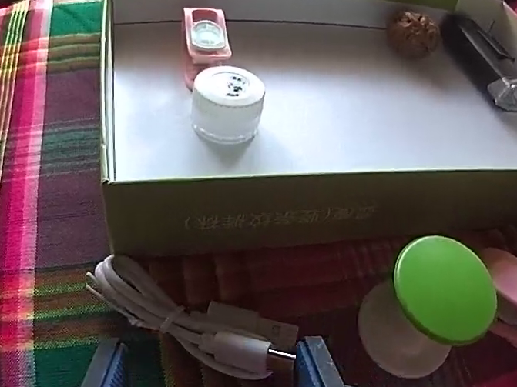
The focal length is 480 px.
In image pixels, stepping by dx = x of the white jar at (227, 105) minus x of the walnut at (412, 34) moves you which way, left or right?
[1] right
[2] left
[2]
Viewing this photo on a small screen that starts at the top and scrolls down, which of the green-capped mushroom toy at (441, 291) or the white jar at (227, 105) comes into view first?
[1] the white jar
[2] the green-capped mushroom toy
[1]
Does a band rising from the image's bottom edge touch the green-capped mushroom toy at (441, 291) before it touches the white jar at (227, 105)?
[1] no
[2] yes
[2]
Which side should I shove the green-capped mushroom toy at (441, 291) from, left or right, so it slides out of the frame across the more distant side edge?
[1] left
[2] right
[2]
